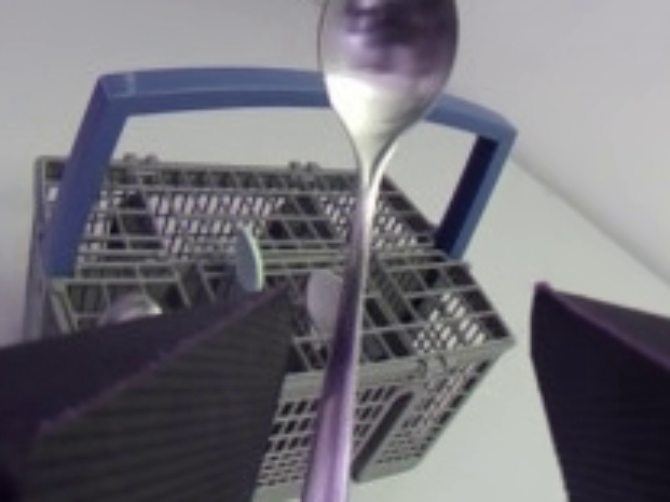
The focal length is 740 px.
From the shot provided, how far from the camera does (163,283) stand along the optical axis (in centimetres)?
31.7

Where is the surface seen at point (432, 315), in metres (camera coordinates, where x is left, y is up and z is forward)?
(-0.048, -0.033, 0.368)

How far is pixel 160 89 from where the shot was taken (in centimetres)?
25.8

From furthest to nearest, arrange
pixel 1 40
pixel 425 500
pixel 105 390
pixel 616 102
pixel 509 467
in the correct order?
1. pixel 616 102
2. pixel 1 40
3. pixel 509 467
4. pixel 425 500
5. pixel 105 390

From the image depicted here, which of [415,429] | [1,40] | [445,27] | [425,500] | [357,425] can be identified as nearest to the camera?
[445,27]

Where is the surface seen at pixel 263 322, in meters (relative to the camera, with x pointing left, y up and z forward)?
(0.009, -0.009, 0.096)

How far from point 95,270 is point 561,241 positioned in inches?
21.16

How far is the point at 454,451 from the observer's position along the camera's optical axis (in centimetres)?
46.3

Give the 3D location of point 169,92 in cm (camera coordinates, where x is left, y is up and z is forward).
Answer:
(6.1, 5.6, 26.0)

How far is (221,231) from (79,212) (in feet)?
0.332

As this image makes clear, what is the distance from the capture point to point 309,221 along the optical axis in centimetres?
38.8

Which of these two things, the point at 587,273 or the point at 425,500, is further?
the point at 587,273

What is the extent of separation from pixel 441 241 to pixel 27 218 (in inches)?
11.02

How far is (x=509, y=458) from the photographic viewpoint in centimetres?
47.2

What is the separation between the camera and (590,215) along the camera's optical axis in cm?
79.7

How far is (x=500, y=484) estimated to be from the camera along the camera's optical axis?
1.486 feet

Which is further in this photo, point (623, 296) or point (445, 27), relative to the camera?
point (623, 296)

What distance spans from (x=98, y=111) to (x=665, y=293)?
0.637 meters

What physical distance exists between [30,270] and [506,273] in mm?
422

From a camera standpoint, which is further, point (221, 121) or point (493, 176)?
point (221, 121)

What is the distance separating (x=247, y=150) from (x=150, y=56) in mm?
163

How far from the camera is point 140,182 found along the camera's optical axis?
1.204ft

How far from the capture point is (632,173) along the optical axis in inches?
29.50
